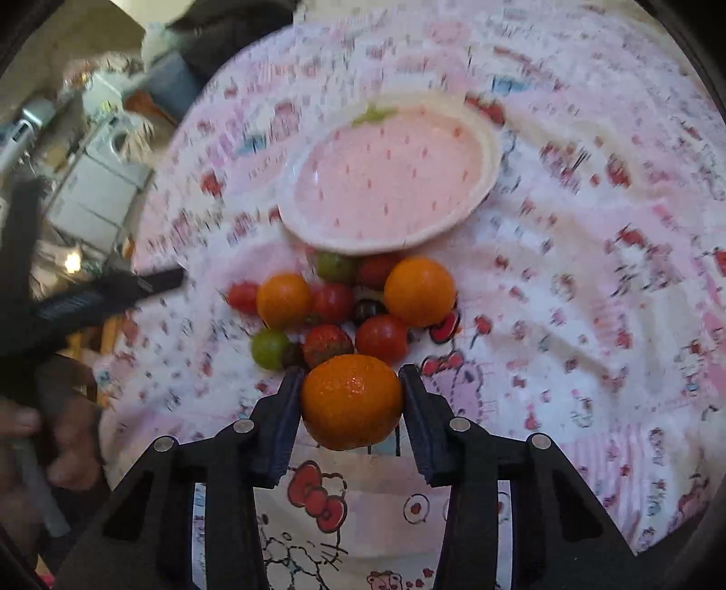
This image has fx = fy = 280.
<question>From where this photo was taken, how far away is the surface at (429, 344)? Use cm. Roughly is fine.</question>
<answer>17 centimetres</answer>
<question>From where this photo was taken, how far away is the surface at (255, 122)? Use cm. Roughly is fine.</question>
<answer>33 centimetres</answer>
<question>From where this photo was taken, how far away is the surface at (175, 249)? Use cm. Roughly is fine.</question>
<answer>31 centimetres</answer>
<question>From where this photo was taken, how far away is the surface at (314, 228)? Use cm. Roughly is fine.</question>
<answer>22 centimetres</answer>
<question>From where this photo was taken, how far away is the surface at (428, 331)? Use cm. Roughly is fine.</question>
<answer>17 centimetres</answer>
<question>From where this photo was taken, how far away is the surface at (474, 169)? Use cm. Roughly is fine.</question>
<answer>19 centimetres</answer>
